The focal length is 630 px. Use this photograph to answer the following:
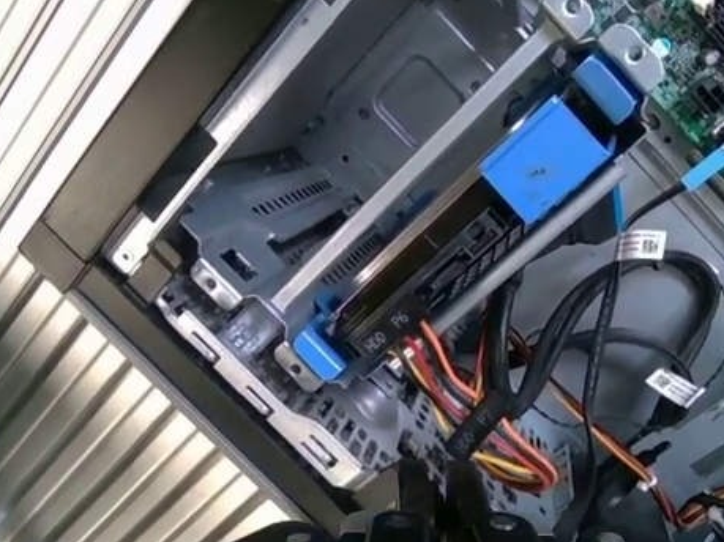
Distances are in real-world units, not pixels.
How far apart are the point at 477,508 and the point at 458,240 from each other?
0.250 feet

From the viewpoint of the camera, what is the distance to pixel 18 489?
0.464 metres

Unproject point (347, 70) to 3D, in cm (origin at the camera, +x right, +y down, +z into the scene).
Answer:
(-0.7, -9.8, 30.9)

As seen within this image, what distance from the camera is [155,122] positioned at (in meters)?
0.167

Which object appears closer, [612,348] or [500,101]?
[500,101]

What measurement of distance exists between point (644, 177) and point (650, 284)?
5.5cm

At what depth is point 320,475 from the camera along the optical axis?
189 mm

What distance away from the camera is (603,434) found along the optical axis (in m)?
0.271

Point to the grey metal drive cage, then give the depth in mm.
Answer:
[339,153], 334 mm

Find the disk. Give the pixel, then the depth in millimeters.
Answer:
(426, 287), 180 millimeters

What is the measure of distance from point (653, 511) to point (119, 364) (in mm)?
327

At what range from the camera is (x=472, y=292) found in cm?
18.0

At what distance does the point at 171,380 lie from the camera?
188 mm

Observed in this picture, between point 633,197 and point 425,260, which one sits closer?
point 425,260

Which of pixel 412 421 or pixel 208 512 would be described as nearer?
pixel 412 421

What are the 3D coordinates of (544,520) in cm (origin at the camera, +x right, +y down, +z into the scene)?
(8.3, 11.3, 27.3)

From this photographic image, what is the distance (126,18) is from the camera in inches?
13.72

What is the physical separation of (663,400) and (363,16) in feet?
0.748

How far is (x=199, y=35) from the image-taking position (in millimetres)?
157
